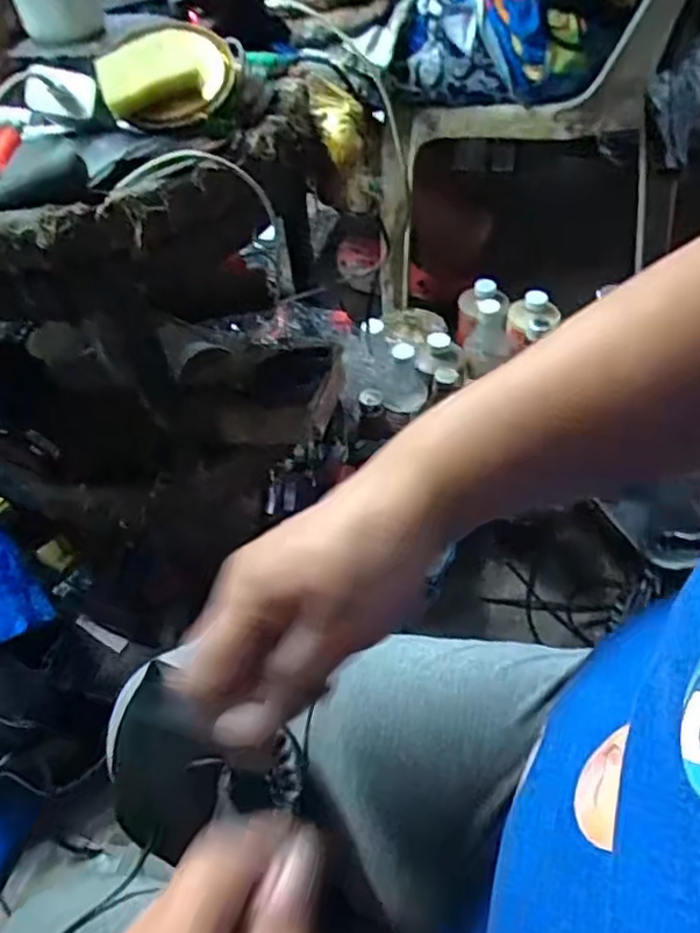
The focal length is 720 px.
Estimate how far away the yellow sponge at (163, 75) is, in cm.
51.9
